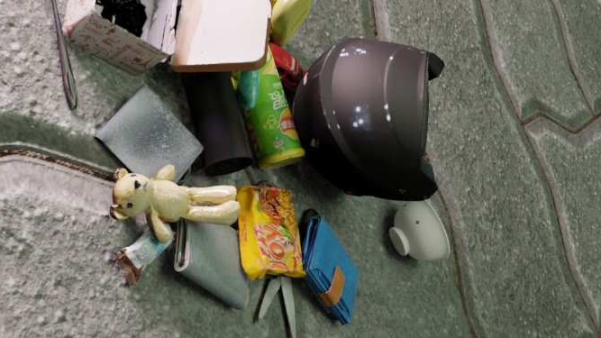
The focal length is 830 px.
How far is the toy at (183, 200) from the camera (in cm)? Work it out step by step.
Edges: (114, 176), (237, 219)
Real size across the line of sight ≈ 15.8 cm
Size in the image = sqrt((237 - 114)^2 + (219 - 176)^2) = 130 px
Distance = focal length * real size / size in the image = 830 * 15.8 / 130 = 100.9 cm
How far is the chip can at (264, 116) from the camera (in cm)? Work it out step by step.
Edges: (267, 53), (299, 159)
Real size across the line of sight ≈ 16.5 cm
Size in the image = sqrt((299 - 267)^2 + (159 - 53)^2) = 111 px
Distance = focal length * real size / size in the image = 830 * 16.5 / 111 = 123.4 cm
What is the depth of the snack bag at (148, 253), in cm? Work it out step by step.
Edges: (174, 232), (126, 283)
Real size across the line of sight ≈ 8.5 cm
Size in the image = sqrt((174 - 126)^2 + (283 - 232)^2) = 70 px
Distance = focal length * real size / size in the image = 830 * 8.5 / 70 = 100.8 cm
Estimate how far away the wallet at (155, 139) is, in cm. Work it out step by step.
Edges: (118, 109), (184, 175)
Real size across the line of sight ≈ 11.9 cm
Size in the image = sqrt((184 - 118)^2 + (175 - 109)^2) = 93 px
Distance = focal length * real size / size in the image = 830 * 11.9 / 93 = 106.2 cm
